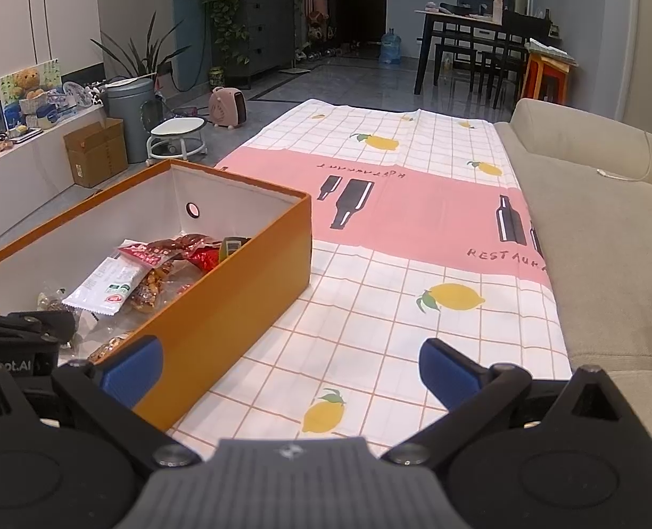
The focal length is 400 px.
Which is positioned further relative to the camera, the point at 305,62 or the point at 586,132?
the point at 305,62

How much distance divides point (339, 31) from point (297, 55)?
1.54m

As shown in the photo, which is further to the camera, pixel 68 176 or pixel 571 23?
pixel 571 23

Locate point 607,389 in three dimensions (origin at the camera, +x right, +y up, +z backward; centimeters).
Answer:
(6.6, -3.0, -7.2)

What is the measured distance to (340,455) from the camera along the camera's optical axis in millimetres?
57

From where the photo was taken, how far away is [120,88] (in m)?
1.56

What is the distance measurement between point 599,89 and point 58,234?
2.80 m

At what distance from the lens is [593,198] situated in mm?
696

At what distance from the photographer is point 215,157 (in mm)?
1826

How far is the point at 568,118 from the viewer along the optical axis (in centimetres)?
96.7

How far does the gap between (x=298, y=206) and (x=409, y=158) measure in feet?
1.58

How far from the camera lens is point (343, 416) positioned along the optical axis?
327 millimetres

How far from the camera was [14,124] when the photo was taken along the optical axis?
131.5 centimetres

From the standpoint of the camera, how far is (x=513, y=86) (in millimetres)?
3403

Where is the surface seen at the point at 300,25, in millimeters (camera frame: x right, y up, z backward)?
(-258, 2848, -4142)

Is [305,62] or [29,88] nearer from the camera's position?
[29,88]

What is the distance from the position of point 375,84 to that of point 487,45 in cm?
130.4
